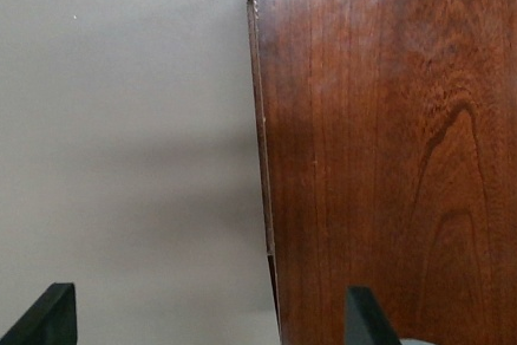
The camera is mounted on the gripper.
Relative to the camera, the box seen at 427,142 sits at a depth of 36.1 cm.
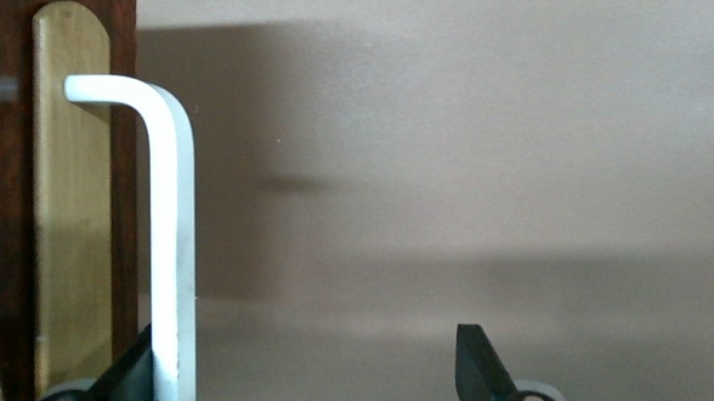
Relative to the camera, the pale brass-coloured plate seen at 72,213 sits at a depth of 13.7 cm.
